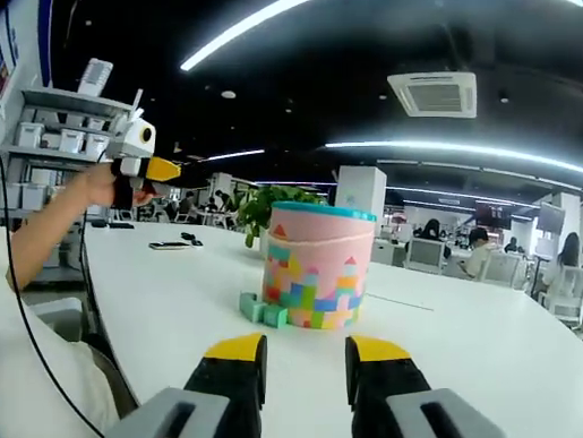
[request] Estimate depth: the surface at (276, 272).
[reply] About 1.3 ft
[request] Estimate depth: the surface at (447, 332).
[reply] About 1.2 ft
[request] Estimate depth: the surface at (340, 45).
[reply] About 6.4 ft
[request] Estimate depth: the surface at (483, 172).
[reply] About 13.5 ft
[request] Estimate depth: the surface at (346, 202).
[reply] About 17.2 ft
